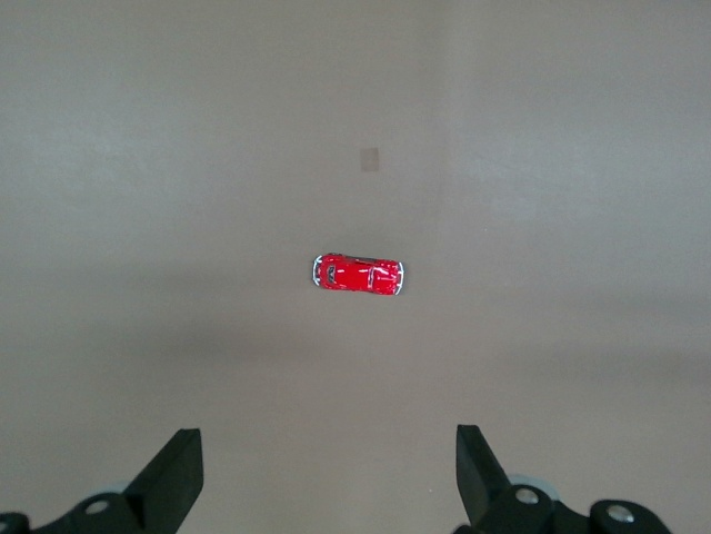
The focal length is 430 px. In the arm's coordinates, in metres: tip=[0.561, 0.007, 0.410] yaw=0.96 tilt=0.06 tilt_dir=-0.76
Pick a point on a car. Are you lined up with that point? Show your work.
Car: pixel (337, 272)
Spot straight below the gripper: (353, 276)
Error right in the image: about -0.021 m
Error up in the image: about 0.005 m
Image right, in the arm's axes = (cos(yaw), sin(yaw)) = (cos(0.96), sin(0.96)) = (0.574, 0.819)
Image up, in the arm's axes = (-sin(yaw), cos(yaw)) = (-0.819, 0.574)
Move = error right * image right + error up * image up = -0.021 * (0.574, 0.819) + 0.005 * (-0.819, 0.574) = (-0.016, -0.014) m
New position = tip + move = (0.561, 0.007) + (-0.016, -0.014) = (0.545, -0.007) m
Length of the move = sqrt((-0.016)^2 + (-0.014)^2) = 0.021 m
Lined up (within 0.02 m)? 0.021 >= 0.02, so no
